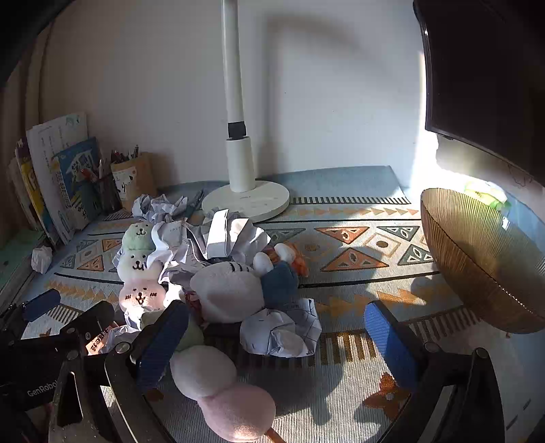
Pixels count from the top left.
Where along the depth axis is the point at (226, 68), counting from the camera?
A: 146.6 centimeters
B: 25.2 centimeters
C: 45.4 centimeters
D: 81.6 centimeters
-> B
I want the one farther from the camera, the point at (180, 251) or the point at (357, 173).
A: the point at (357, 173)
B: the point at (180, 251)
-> A
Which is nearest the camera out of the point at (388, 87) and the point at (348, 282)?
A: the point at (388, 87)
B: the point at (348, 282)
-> B
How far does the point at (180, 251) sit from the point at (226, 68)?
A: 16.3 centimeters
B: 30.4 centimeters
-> B
